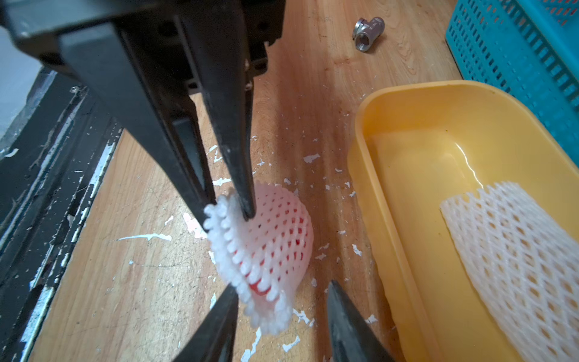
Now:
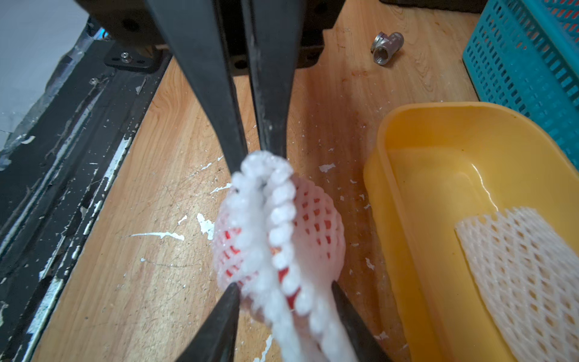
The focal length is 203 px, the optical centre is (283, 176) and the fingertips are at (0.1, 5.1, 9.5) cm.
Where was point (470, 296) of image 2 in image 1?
[457, 274]
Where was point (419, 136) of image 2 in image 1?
[400, 120]
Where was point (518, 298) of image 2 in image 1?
[502, 272]
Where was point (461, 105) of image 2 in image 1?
[438, 85]
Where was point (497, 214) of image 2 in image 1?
[479, 191]
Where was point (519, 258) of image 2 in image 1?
[501, 232]
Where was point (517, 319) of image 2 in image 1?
[501, 292]
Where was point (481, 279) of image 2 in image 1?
[466, 256]
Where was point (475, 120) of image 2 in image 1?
[454, 99]
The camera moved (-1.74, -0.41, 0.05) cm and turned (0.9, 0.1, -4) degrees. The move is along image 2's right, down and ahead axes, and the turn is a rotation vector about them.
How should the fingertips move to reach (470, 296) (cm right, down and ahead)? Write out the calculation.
Same point in image 1: (457, 274)
Lens distortion: small
Corrected for the turn = (457, 274) rotated by (-0.9, -0.1, 4) degrees = (450, 290)
Disparity in x = 450 - 470 = -20 px
Pixels from centre = 450 - 283 = 167 px
Depth = (focal length * move right - pixels from centre * move ahead) / disparity = (203 * (-1.74) - 167 * 0.05) / (-20) = (-353.22 - 8.35) / (-20) = -361.57 / (-20) = 18.1 cm
Right of the camera ≈ 16.7 cm
Down from the camera ≈ 10.0 cm
Offset = (right, down, depth) - fingertips = (16.7, 10.0, 18.1) - (0.1, 5.1, 9.5) = (16.6, 4.9, 8.6) cm
Would the fingertips close on that exact spot? no
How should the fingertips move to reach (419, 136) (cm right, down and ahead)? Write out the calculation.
Same point in image 1: (400, 120)
Lens distortion: small
Corrected for the turn = (400, 120) rotated by (-0.9, -0.1, 4) degrees = (403, 132)
Disparity in x = 403 - 419 = -16 px
Pixels from centre = 403 - 283 = 120 px
Depth = (focal length * move right - pixels from centre * move ahead) / disparity = (203 * (-1.74) - 120 * 0.05) / (-16) = (-353.22 - 6) / (-16) = -359.22 / (-16) = 22.5 cm
Right of the camera ≈ 15.2 cm
Down from the camera ≈ -4.1 cm
Offset = (right, down, depth) - fingertips = (15.2, -4.1, 22.5) - (0.1, 5.1, 9.5) = (15.1, -9.2, 13.0) cm
Would the fingertips close on that exact spot? no
